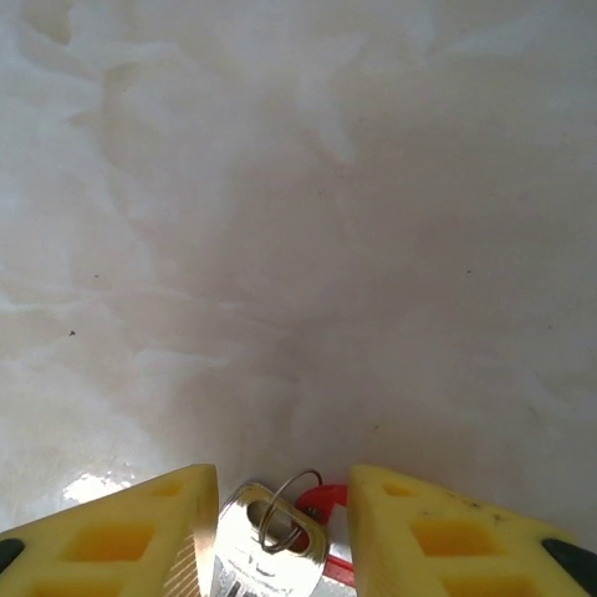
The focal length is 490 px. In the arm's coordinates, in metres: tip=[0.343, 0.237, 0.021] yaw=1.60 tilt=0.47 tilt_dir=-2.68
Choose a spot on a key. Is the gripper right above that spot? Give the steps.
Key: at (258, 551)
Spot straight below the gripper: (294, 466)
Offset right in the image ≈ -0.008 m
Offset up in the image ≈ -0.019 m
Image right, in the arm's axes = (cos(yaw), sin(yaw)) = (cos(1.60), sin(1.60)) = (-0.029, 1.000)
Image up, in the arm's axes = (-sin(yaw), cos(yaw)) = (-1.000, -0.029)
Move = offset right * image right + offset up * image up = -0.008 * (-0.029, 1.000) + (-0.019) * (-1.000, -0.029) = (0.019, -0.007) m
Goal = tip + move = (0.343, 0.237) + (0.019, -0.007) = (0.362, 0.230) m
Length of the move = sqrt(0.019^2 + (-0.007)^2) = 0.02025 m
Lined up (within 0.02 m)? 0.02025 >= 0.02, so no
